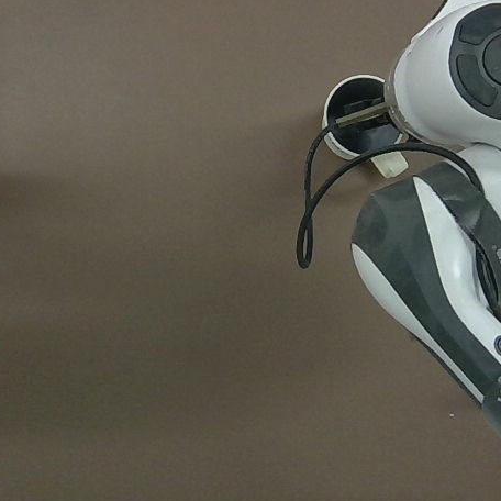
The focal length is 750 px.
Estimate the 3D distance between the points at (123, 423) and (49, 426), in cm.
8.1
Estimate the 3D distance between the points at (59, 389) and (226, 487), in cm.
21.2
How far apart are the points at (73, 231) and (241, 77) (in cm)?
25.8
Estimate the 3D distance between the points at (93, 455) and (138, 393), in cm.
7.9
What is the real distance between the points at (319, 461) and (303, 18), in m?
0.496
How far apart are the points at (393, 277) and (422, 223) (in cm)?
3.7
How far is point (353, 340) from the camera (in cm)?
83.4
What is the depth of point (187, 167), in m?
0.853
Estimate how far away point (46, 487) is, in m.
0.816
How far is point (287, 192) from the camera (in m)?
0.852
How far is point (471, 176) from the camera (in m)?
0.469
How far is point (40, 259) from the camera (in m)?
0.843
